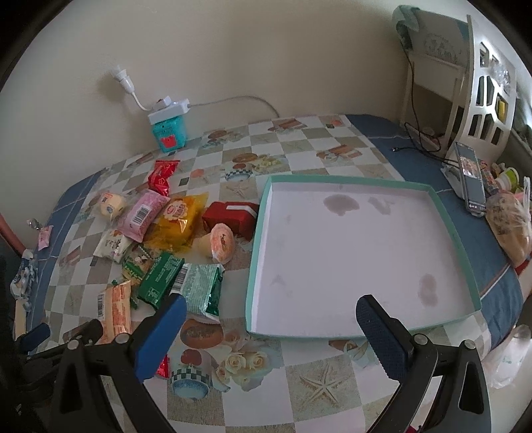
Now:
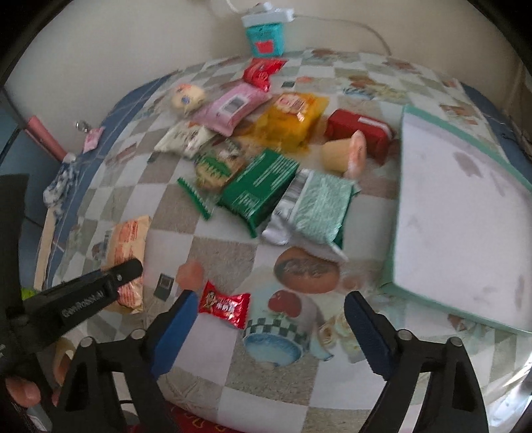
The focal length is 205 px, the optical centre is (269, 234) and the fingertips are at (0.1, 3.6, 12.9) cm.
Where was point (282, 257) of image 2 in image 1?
[184, 327]
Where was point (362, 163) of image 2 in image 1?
[229, 245]
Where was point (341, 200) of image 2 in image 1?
[208, 282]
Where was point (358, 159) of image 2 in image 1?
[223, 245]
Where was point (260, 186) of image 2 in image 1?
[160, 281]
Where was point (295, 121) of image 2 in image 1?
[177, 226]
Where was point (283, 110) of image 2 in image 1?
[168, 219]
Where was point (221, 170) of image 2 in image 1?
[137, 273]
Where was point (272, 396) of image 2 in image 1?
[198, 421]
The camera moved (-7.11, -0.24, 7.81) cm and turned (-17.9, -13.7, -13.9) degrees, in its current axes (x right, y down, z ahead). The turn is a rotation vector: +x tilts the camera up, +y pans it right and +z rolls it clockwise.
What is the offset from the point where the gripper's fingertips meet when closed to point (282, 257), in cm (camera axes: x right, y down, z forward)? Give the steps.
Match in image 1: (184, 327)
Lens distortion: too large to triangulate
Depth ~ 16.7 cm
Right of the camera = (x - centre x) * depth / focal length = (282 - 269) * 16.7 / 205 = 1.1 cm
Down from the camera = (y - centre y) * depth / focal length = (257 - 234) * 16.7 / 205 = 1.9 cm
Offset = (right, down, depth) - fingertips = (1.1, 1.9, 16.7) - (0.1, 3.6, 12.9) = (1.0, -1.7, 3.8) cm
Would closing now pinch that exact spot? no
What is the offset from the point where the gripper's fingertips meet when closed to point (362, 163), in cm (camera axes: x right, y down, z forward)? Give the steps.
Match in image 1: (229, 245)
Lens distortion: too large to triangulate
Depth ~ 17.8 cm
Right of the camera ~ 9.2 cm
Down from the camera ~ -7.0 cm
Offset = (right, down, depth) - fingertips = (9.2, -7.0, 17.8) - (0.1, 3.6, 12.9) = (9.1, -10.6, 4.9) cm
Would closing now pinch that exact spot? no
